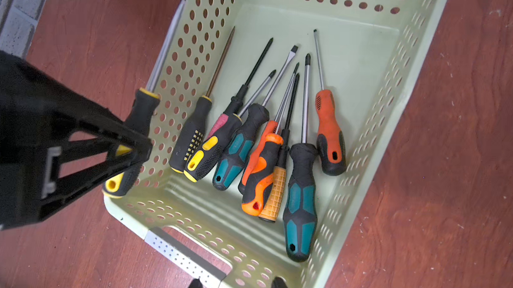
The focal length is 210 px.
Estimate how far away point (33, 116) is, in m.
0.093
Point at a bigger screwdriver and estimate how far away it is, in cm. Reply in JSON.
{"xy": [117, 185], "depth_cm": 17.9}
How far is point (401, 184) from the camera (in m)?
0.207
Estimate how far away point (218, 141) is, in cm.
23.3
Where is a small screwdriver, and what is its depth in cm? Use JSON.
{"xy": [329, 139], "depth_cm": 21.0}
